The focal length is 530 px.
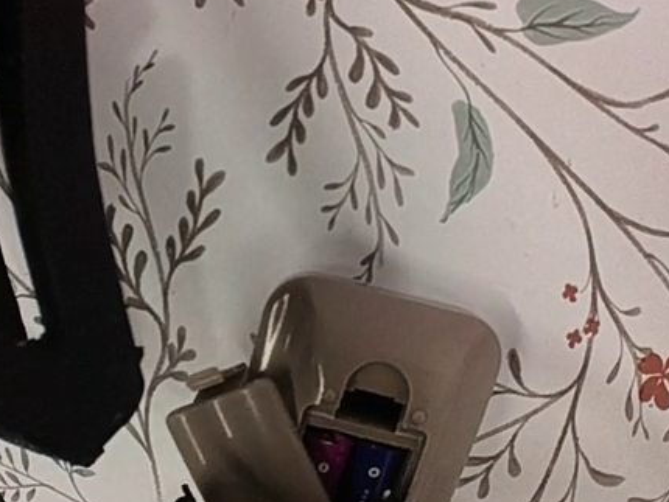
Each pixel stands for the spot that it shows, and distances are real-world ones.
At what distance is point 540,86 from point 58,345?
0.358ft

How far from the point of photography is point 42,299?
5.9 cm

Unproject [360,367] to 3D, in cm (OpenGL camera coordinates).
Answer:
(0.5, -2.1, -9.6)

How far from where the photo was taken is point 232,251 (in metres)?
0.122

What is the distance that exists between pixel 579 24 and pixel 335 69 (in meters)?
0.061

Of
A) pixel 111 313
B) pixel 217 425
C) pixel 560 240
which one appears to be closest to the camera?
pixel 111 313

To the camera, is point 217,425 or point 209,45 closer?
point 217,425

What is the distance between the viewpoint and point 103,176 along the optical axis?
0.126 m

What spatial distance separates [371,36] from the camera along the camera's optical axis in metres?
0.117

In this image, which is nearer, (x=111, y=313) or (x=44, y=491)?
(x=111, y=313)

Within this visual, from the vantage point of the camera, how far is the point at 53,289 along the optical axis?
0.058m

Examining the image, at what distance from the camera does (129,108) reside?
125 mm

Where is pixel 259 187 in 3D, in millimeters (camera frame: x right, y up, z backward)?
(-17, 15, -121)

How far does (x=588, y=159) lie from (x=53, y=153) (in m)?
0.107

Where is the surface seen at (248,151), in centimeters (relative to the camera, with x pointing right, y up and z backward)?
(-2.0, 2.3, -12.1)

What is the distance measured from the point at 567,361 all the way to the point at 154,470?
0.106 meters

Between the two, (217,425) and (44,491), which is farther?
(44,491)

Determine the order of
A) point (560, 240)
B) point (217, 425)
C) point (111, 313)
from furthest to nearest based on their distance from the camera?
point (560, 240) > point (217, 425) > point (111, 313)

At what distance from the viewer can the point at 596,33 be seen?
11.0 centimetres

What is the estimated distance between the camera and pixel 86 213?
61 millimetres

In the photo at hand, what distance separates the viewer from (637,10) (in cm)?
10.8

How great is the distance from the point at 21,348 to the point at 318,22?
0.322 feet

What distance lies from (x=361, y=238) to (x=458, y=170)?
0.026 metres
